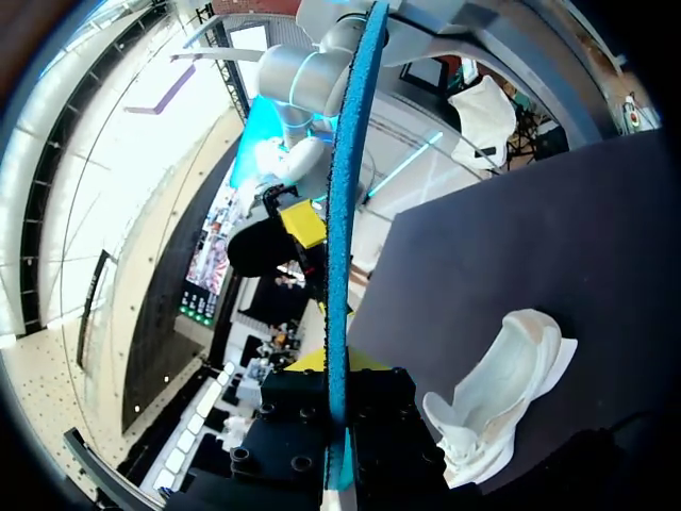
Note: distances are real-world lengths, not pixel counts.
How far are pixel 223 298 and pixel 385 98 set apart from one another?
7315 millimetres

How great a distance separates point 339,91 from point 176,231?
648.5 cm

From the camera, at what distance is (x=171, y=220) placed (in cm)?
474.9

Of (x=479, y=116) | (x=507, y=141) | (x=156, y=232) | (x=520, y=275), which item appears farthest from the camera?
(x=156, y=232)

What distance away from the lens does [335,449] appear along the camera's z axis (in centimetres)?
6.8

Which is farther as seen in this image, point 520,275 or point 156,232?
point 156,232

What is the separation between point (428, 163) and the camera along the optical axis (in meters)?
2.918

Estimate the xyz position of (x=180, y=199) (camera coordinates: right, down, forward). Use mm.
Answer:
(-4163, -1609, 4701)

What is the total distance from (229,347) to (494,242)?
8042 mm

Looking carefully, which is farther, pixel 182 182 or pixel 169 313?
pixel 169 313

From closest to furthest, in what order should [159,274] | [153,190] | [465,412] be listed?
[465,412] → [153,190] → [159,274]

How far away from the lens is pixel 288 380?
71 mm

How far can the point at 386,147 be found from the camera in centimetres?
374.7

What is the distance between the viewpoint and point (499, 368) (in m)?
0.191

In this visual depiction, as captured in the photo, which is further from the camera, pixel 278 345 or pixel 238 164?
pixel 278 345

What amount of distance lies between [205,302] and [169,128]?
18.268 ft

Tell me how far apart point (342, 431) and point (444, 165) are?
2928mm

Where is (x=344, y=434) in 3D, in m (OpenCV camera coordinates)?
(0.002, 0.067, 0.068)

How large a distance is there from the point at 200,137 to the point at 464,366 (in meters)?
6.478

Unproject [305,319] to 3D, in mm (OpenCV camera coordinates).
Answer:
(-1065, 1920, 7100)

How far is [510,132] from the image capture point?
30.13 inches

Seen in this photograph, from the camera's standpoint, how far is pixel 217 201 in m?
6.026

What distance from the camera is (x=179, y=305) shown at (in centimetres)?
616.5
